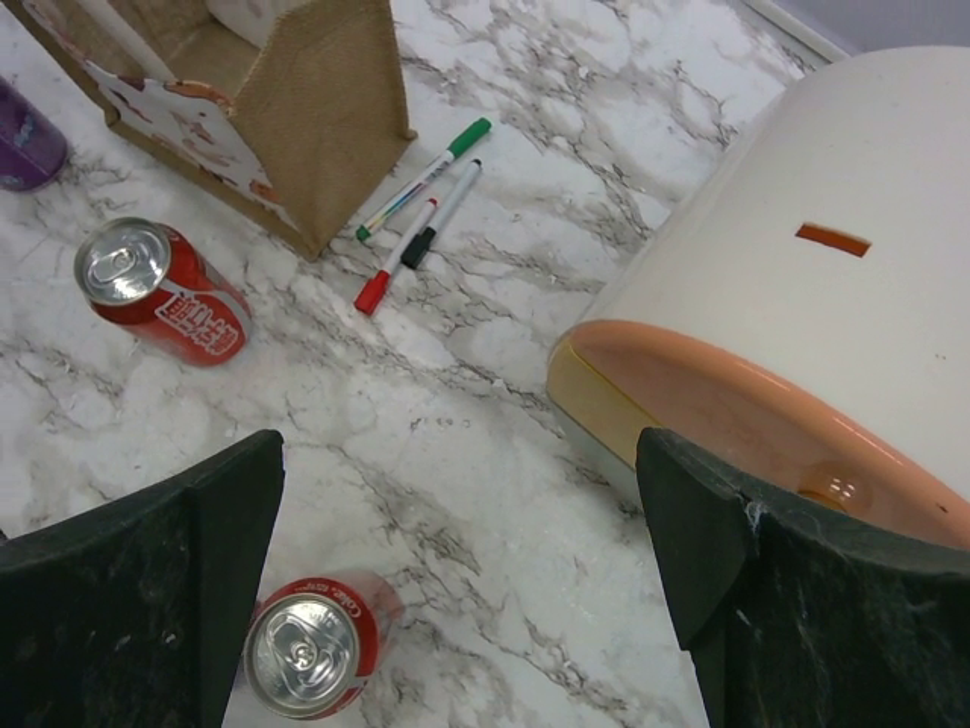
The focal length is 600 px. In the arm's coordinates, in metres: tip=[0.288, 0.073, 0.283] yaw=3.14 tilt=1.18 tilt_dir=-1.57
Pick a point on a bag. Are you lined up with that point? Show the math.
Bag: pixel (288, 128)
Going straight down, the gripper lands at: (471, 512)
Gap right in the image ≈ -0.107 m
Gap up in the image ≈ 0.217 m
Image right, in the arm's axes = (cos(yaw), sin(yaw)) = (cos(3.14), sin(3.14)) = (-1.000, 0.002)
Image up, in the arm's axes = (-sin(yaw), cos(yaw)) = (-0.002, -1.000)
Move = gap right × image right + gap up × image up = -0.107 × (-1.000, 0.002) + 0.217 × (-0.002, -1.000) = (0.107, -0.217) m
Goal = tip + move = (0.288, 0.073) + (0.107, -0.217) = (0.395, -0.144) m
Distance to move = √(0.107² + (-0.217)²) = 0.242 m
Lined up (within 0.02 m)? 0.242 ≥ 0.02, so no
